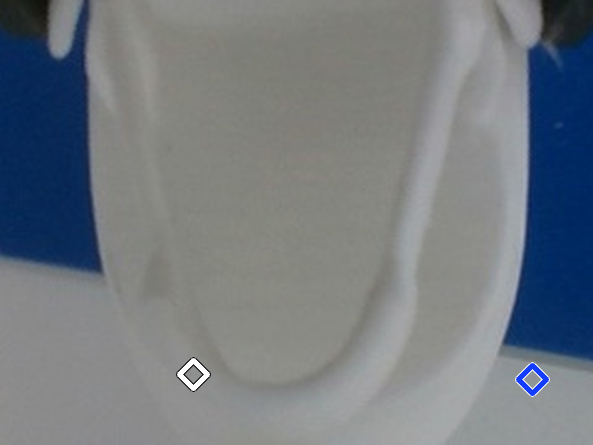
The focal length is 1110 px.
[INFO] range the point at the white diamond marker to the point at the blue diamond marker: 2.2 inches
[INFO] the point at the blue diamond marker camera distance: 7.2 inches
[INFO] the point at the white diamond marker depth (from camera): 7.5 inches
